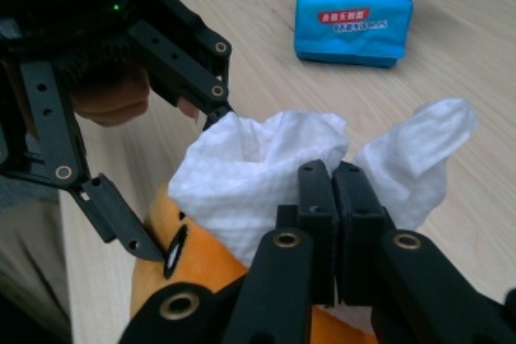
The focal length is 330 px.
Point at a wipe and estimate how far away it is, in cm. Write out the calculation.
Position in the image: (351, 12)
Opposite edges: (295, 23), (407, 23)
Apparent size = 407 - 295 = 112 px
True size ≈ 10.8 cm
Depth = focal length × true size / apparent size = 330 × 10.8 / 112 = 31.8 cm
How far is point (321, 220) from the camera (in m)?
0.07
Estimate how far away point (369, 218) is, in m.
0.07
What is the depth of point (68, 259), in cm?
20.6
